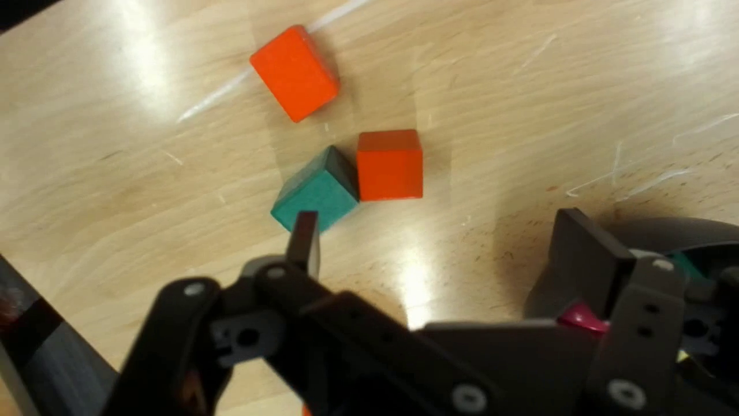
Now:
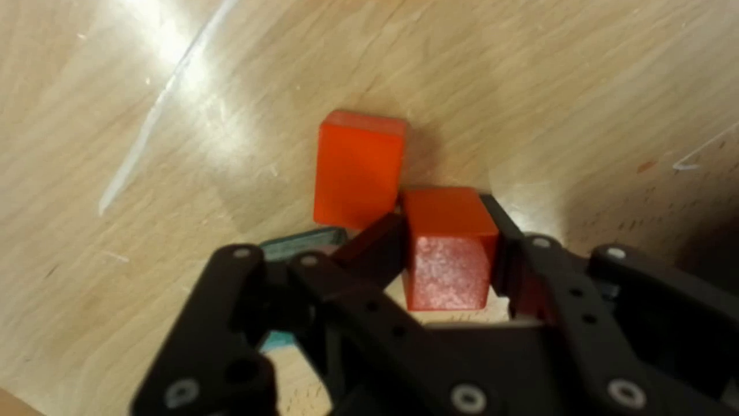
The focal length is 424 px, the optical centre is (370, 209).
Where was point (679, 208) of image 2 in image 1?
hidden
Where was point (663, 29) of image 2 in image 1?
[579, 113]
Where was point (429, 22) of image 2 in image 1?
[460, 66]
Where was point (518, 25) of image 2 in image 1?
[508, 85]
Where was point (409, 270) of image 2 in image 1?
moved
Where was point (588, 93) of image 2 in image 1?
[534, 136]
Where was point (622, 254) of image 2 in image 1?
on the gripper
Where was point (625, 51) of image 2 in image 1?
[558, 118]
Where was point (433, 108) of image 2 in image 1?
[445, 118]
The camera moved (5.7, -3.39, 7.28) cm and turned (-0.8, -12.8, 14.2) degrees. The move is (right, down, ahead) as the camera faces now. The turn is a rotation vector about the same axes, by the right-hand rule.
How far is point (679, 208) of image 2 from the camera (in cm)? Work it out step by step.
Same point in image 1: hidden, so can't triangulate
Depth by eye ≈ 15.8 cm
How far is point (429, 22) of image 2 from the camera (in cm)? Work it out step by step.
Same point in image 1: (460, 66)
Lens distortion: small
With the camera's turn undone = (460, 66) rotated by (0.8, 12.8, -14.2) degrees = (523, 18)
Disparity in x = 523 - 429 = 94 px
Pixels from centre = 523 - 370 = 153 px
Depth = (focal length · move right - pixels from centre · move ahead) / disparity = (424 · 5.7 - 153 · 7.28) / 94 = (2416.8 - 1113.84) / 94 = 1302.96 / 94 = 13.9 cm
